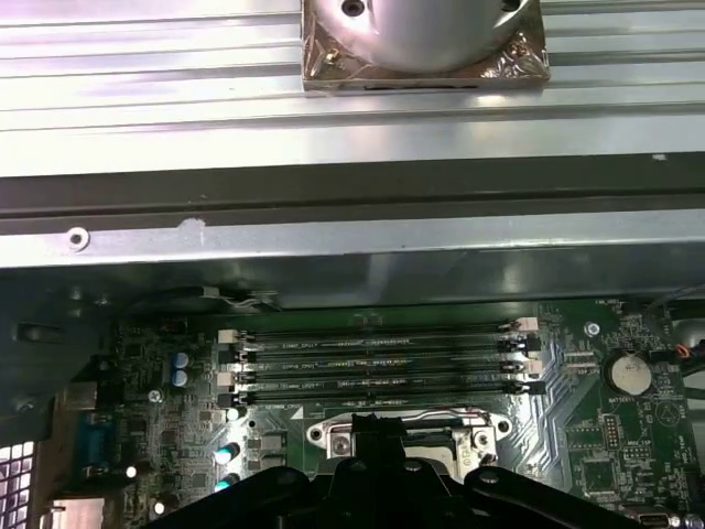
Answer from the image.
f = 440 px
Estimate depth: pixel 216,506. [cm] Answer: Roughly 9.6 cm
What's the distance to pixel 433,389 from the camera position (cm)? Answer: Roughly 22.5 cm
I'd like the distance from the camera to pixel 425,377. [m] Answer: Roughly 0.226 m
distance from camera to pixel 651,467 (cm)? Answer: Roughly 21.7 cm
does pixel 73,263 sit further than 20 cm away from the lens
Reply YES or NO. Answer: NO
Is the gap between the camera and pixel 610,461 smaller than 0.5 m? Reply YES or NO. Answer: YES
